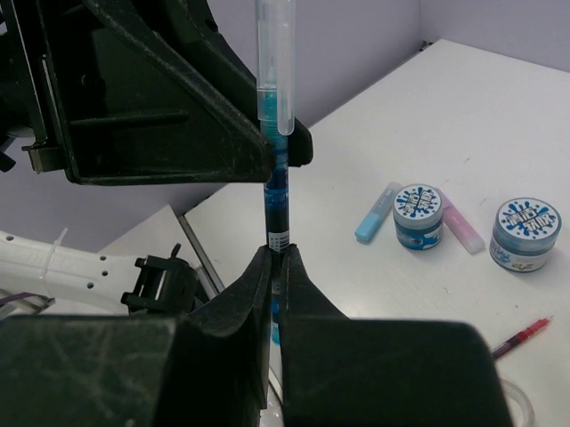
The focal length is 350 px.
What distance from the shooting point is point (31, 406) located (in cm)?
2.9

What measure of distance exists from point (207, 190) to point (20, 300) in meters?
0.394

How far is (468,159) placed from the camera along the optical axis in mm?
558

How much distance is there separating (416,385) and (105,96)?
0.147 metres

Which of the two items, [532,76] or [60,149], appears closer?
[60,149]

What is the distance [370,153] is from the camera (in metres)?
0.637

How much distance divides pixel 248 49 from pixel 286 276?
2.038 ft

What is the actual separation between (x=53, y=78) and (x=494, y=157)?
1.914ft

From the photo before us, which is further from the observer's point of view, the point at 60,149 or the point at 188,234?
the point at 188,234

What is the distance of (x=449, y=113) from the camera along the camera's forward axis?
0.638m

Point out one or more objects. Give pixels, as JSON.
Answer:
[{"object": "blue pen", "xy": [274, 178]}]

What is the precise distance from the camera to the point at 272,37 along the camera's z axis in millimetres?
109

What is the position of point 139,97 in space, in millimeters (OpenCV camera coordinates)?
(-56, -42, 127)

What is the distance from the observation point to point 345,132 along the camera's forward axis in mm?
697

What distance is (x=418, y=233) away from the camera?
45.8cm

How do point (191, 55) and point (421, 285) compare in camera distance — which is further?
point (421, 285)

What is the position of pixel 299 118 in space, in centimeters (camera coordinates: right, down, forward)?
(1.5, -20.7, 78.5)

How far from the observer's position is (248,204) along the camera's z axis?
2.153 ft
